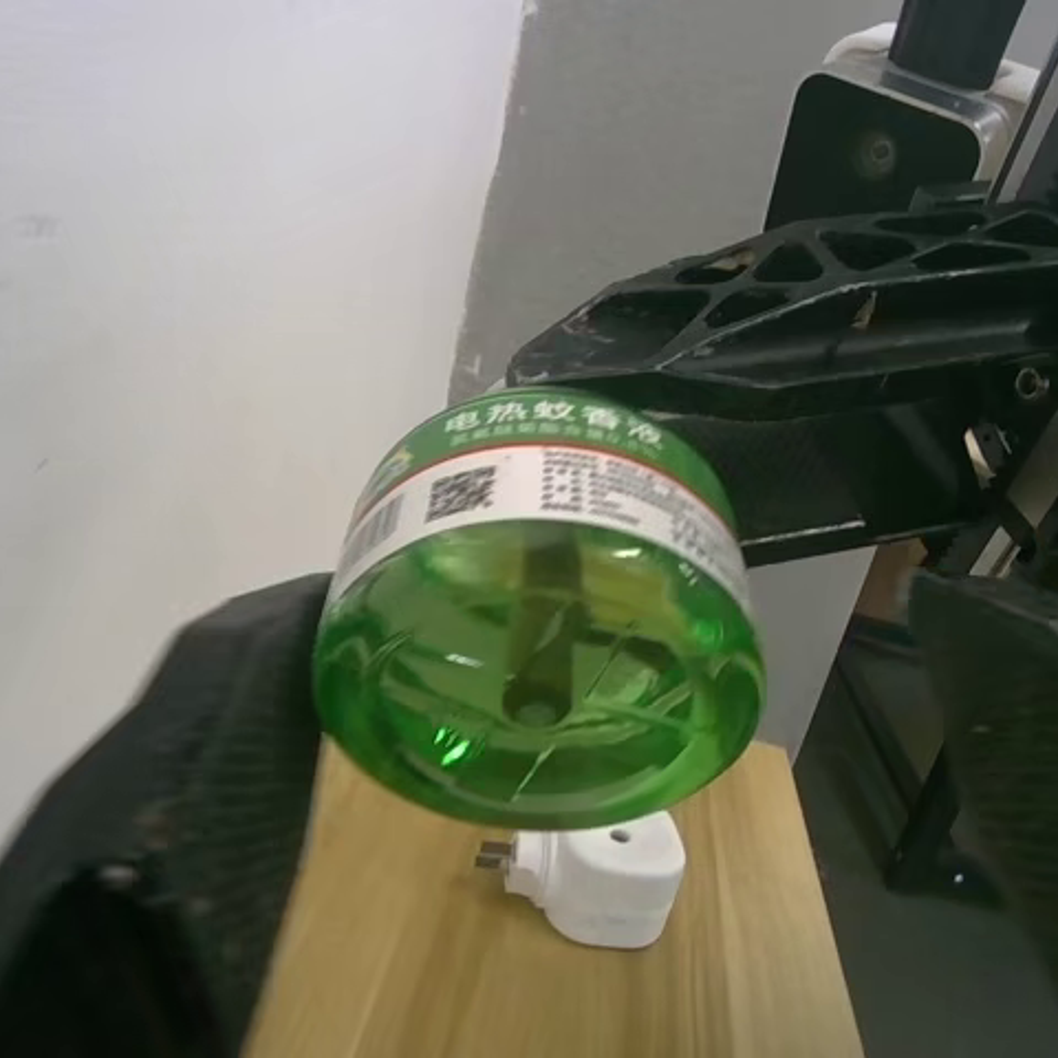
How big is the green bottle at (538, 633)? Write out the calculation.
Real size: about 4.8 cm
Endpoints: (538, 389), (538, 827)
Apparent size = 827 - 389 = 438 px
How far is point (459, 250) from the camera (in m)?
0.593
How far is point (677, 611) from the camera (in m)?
0.083
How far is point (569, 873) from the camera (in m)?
0.356
